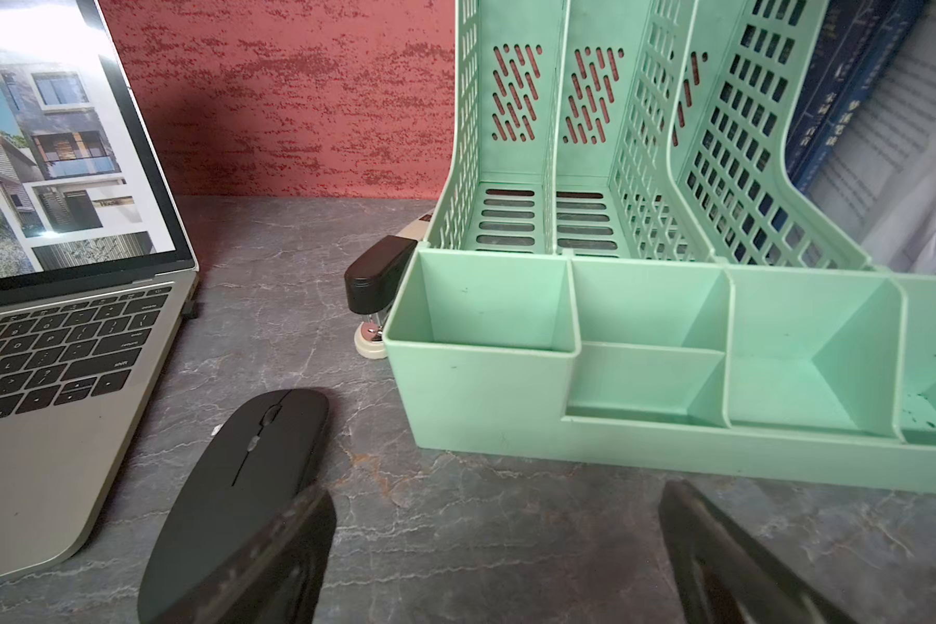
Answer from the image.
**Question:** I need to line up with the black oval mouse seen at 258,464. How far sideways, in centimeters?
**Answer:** left: 12.1cm

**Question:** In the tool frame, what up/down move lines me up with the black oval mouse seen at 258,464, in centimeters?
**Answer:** down: 6.0cm

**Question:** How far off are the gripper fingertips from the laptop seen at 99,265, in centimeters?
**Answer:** about 38.7cm

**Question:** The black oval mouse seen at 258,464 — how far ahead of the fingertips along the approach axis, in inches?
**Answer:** about 2.4in

